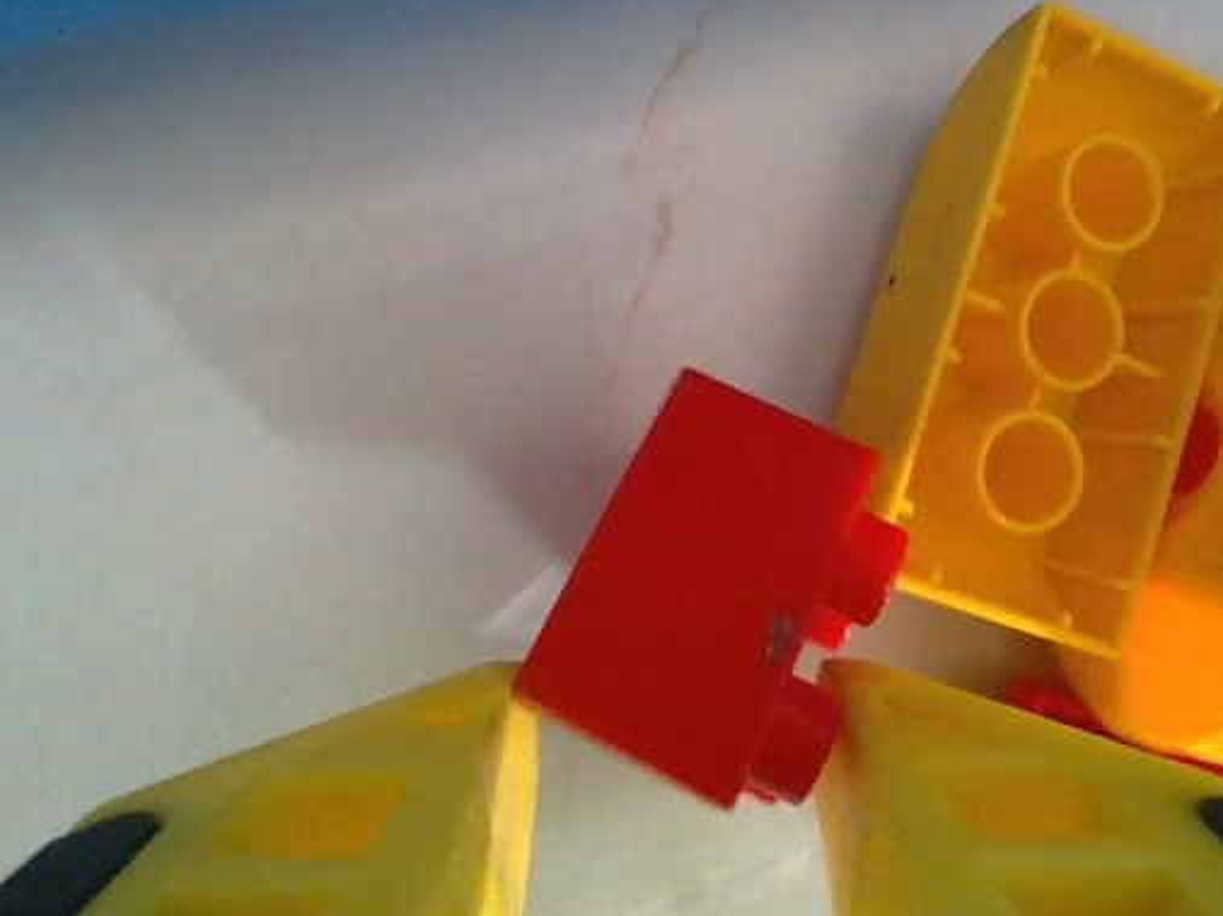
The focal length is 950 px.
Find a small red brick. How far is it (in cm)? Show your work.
Position in the image: (706, 588)
Opposite edges: (645, 767), (816, 426)
Apparent span = √((816 - 645)² + (767 - 426)²) = 381 px
Real span ≈ 3.2 cm
Distance from the camera = focal length × real span / apparent span = 950 × 3.2 / 381 = 8.0 cm
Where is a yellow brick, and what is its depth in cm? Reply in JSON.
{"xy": [1069, 322], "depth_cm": 10.1}
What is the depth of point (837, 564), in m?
0.08
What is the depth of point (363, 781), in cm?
7.1
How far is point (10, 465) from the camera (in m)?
0.10
